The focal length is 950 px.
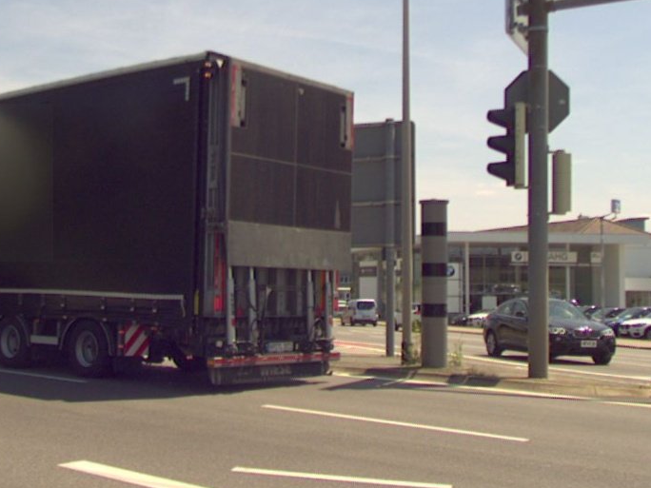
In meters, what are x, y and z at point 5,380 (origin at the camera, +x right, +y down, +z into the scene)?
(-4.16, 1.74, 11.96)

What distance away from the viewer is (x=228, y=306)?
10.7 metres

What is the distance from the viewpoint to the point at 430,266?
14.5m

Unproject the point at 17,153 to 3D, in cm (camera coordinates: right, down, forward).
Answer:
(-453, -130, 1356)

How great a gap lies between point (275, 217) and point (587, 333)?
1495 centimetres

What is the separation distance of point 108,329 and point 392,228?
3.93m

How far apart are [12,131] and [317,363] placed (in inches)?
229

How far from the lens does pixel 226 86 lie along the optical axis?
11038mm

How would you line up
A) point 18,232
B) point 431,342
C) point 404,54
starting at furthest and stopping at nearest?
point 404,54 → point 431,342 → point 18,232

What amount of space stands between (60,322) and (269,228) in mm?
3826

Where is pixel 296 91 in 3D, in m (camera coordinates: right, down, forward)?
(-0.35, -1.71, 11.04)

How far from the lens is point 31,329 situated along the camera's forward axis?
43.2ft

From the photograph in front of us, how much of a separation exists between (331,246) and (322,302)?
681 mm

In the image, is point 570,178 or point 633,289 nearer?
point 570,178

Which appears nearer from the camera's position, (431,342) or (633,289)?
(431,342)

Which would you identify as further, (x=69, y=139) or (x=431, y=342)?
(x=431, y=342)

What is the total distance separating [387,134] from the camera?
40.3 feet

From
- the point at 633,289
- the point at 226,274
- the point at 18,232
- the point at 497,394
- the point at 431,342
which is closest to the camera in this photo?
the point at 226,274

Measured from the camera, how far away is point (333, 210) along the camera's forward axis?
11.6 meters

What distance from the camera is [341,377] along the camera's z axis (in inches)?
477

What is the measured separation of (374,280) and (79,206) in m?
4.08

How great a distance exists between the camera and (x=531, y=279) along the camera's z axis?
13811 mm

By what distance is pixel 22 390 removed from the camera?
11.0 meters
